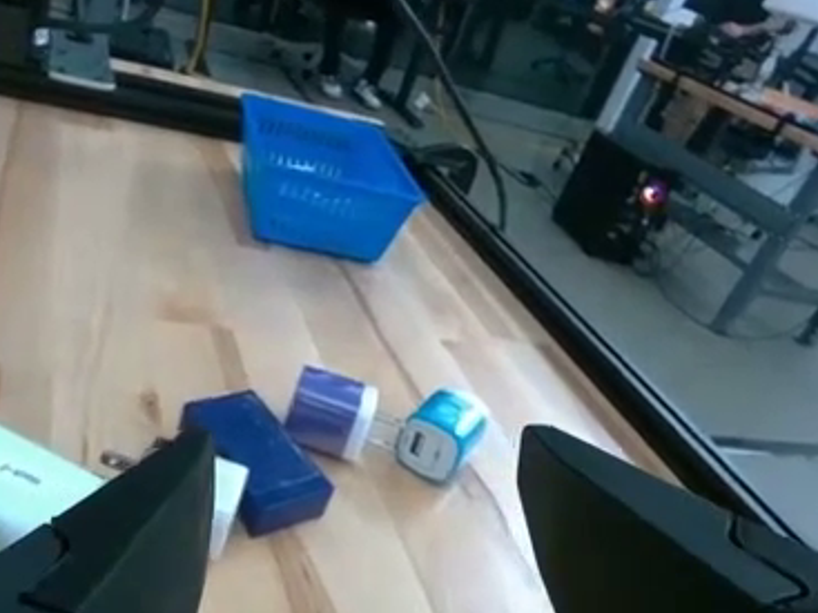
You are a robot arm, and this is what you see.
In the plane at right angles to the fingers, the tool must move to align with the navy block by 0.8 inches left and 3.5 inches down.
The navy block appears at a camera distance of 10.5 inches.
